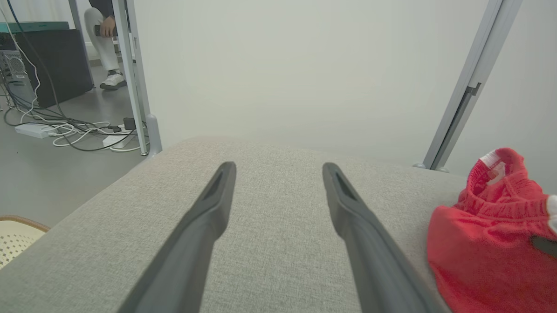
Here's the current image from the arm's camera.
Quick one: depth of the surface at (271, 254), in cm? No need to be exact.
23 cm
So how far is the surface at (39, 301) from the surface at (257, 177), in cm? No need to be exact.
25 cm
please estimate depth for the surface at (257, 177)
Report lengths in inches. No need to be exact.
14 in
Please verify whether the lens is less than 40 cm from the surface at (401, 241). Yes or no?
yes
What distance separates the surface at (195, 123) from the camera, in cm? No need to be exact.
85 cm
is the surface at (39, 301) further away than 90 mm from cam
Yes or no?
yes
